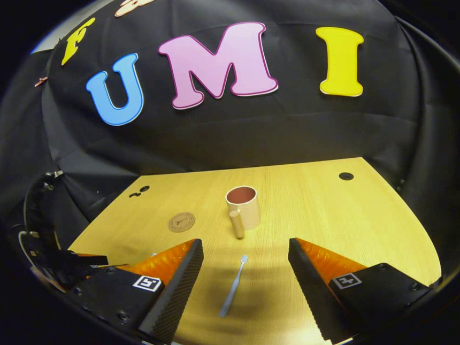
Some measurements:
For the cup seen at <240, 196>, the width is 6.5 cm.
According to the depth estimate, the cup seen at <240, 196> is 42.9 cm from the camera.
